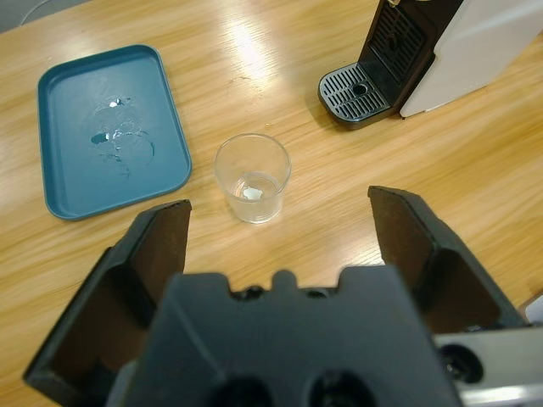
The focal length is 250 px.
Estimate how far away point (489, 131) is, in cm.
35.5
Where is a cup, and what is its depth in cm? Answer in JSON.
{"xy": [251, 164], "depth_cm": 32.0}
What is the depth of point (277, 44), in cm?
38.3
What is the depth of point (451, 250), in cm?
7.3
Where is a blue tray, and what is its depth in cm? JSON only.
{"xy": [114, 144], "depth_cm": 32.2}
